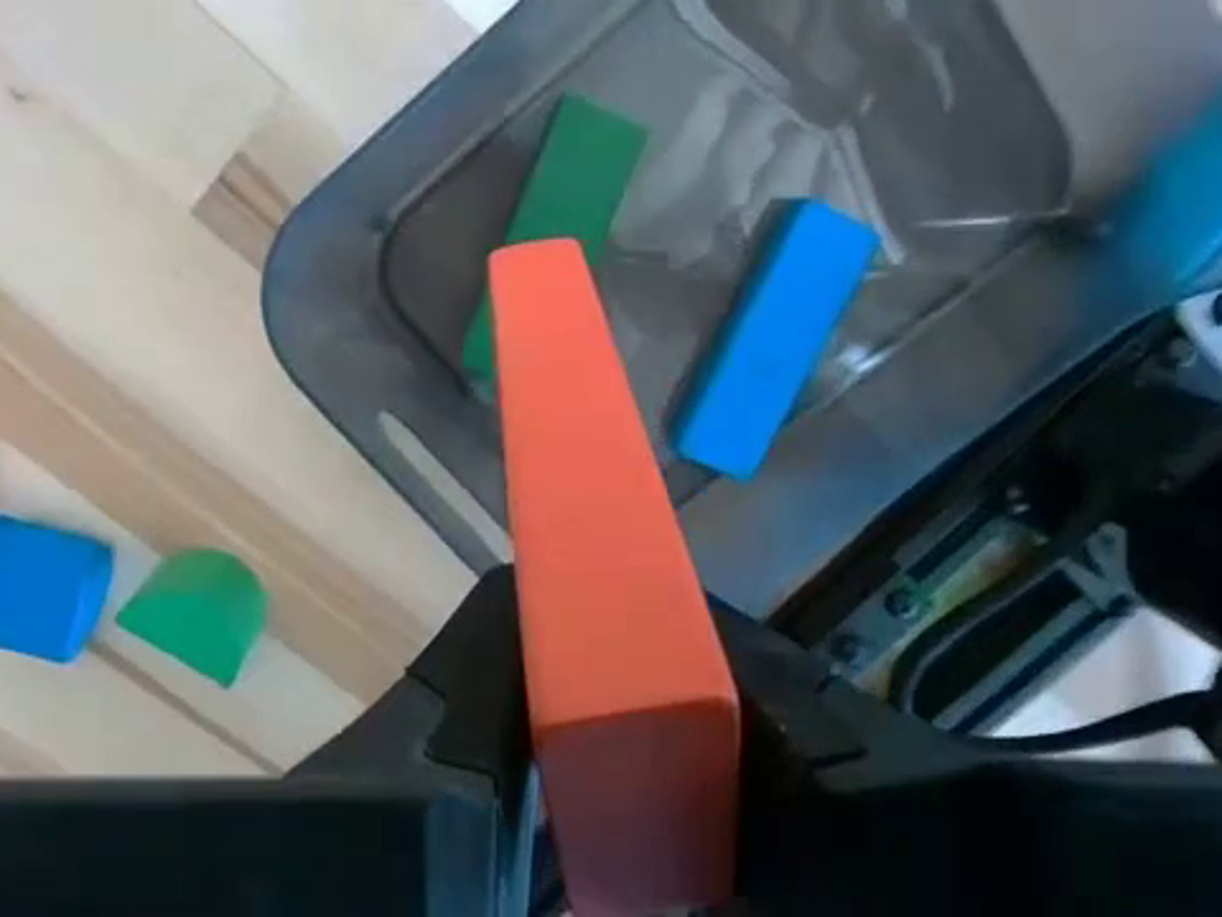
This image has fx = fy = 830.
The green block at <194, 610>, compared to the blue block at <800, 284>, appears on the left side in the image.
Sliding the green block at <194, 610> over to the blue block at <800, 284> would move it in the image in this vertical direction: up.
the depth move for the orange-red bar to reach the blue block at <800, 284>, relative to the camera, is farther
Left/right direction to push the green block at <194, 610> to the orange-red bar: right.
